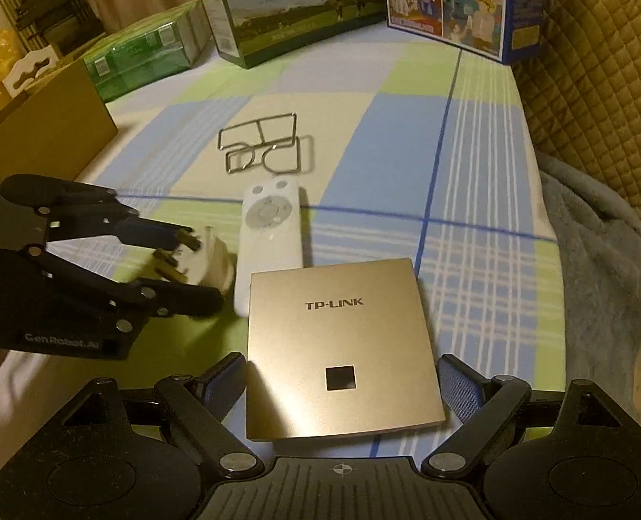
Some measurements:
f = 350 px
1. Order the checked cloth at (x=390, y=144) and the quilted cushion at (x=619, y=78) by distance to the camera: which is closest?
the checked cloth
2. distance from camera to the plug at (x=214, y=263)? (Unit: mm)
200 mm
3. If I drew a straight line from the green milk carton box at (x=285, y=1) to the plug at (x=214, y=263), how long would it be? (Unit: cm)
42.2 cm
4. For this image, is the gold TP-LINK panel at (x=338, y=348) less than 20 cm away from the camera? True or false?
true
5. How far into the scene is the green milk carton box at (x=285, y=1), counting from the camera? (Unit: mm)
407 mm
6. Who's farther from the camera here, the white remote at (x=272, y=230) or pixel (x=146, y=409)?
the white remote at (x=272, y=230)
